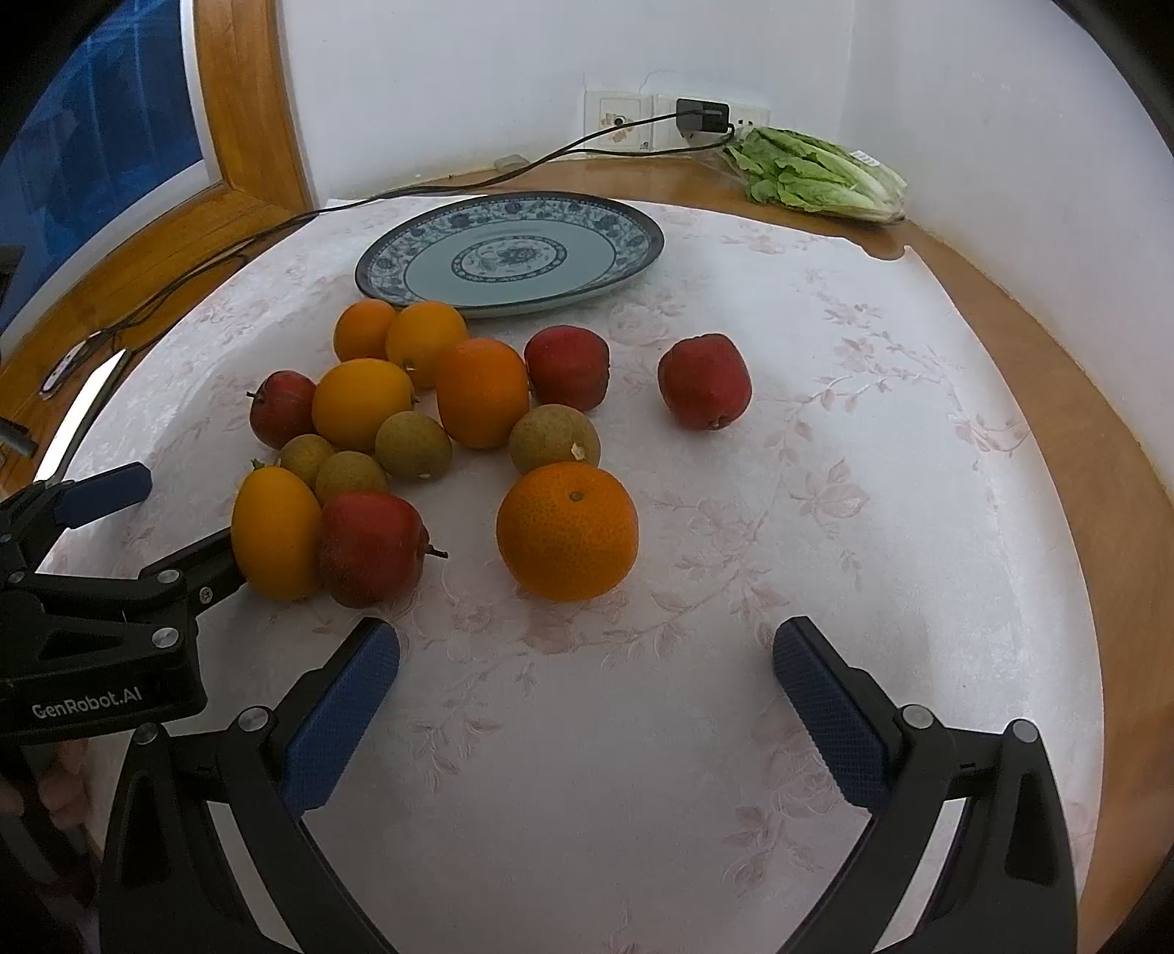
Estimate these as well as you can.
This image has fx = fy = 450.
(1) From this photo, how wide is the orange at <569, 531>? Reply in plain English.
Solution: Approximately 34 mm.
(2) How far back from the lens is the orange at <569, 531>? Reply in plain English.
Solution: It's roughly 101 mm from the lens.
